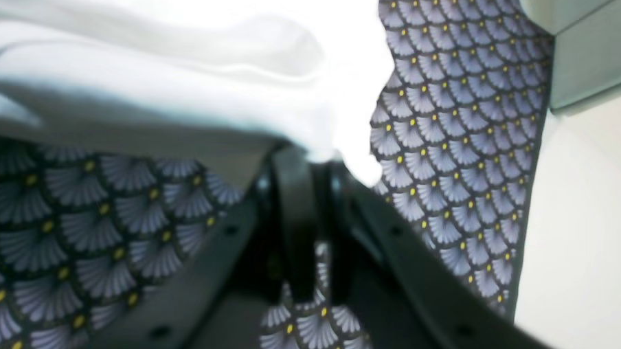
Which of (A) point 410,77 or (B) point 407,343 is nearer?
(B) point 407,343

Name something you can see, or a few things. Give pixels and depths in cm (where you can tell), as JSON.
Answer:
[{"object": "grey-green block", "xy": [618, 16], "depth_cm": 37.7}, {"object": "shirt", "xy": [152, 37]}]

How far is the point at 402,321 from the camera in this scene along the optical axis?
6.7cm

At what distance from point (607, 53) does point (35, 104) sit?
46.6cm

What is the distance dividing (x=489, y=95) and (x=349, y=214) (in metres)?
0.344

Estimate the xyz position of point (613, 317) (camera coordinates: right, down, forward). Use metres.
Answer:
(0.321, 0.151, 0.379)

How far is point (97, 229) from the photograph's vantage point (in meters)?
0.217

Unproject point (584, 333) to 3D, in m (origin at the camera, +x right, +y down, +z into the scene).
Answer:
(0.272, 0.157, 0.355)

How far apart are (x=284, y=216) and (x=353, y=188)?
2.0cm

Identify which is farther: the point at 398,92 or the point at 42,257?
the point at 398,92

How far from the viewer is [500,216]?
1.125 ft

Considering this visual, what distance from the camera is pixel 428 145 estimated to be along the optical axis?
0.334 meters

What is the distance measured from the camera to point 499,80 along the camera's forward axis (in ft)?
1.287

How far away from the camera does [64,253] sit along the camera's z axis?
0.680ft

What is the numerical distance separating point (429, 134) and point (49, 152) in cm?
28.3

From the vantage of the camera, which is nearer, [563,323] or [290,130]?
[290,130]

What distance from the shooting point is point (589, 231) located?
0.396 metres

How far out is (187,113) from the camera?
12.4cm
